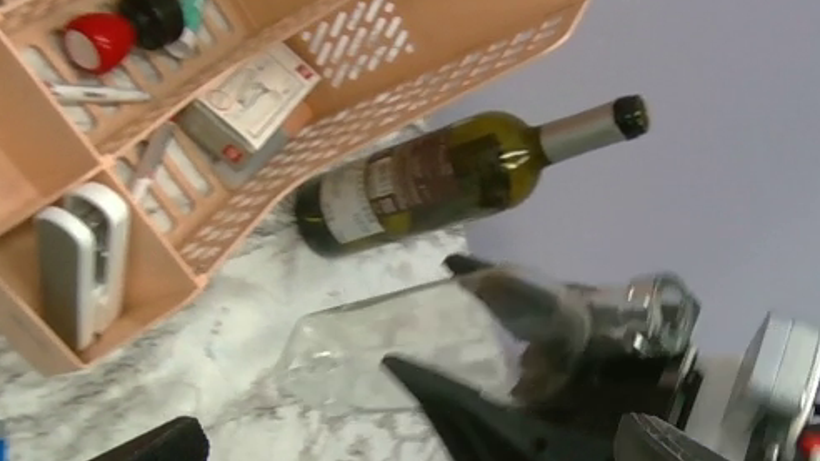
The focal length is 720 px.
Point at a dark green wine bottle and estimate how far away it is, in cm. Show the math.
Position in the image: (459, 173)
Opposite edges: (456, 121), (488, 216)
Size in pixels = sqrt((488 - 456)^2 + (216 - 121)^2) = 100 px
Physical size ≈ 7.3 cm
Distance = focal length * physical size / size in pixels = 720 * 7.3 / 100 = 52.6 cm
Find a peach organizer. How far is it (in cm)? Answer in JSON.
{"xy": [414, 10], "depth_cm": 52.8}
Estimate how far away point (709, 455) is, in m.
0.117
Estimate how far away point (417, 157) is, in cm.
53.7
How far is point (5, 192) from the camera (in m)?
0.387
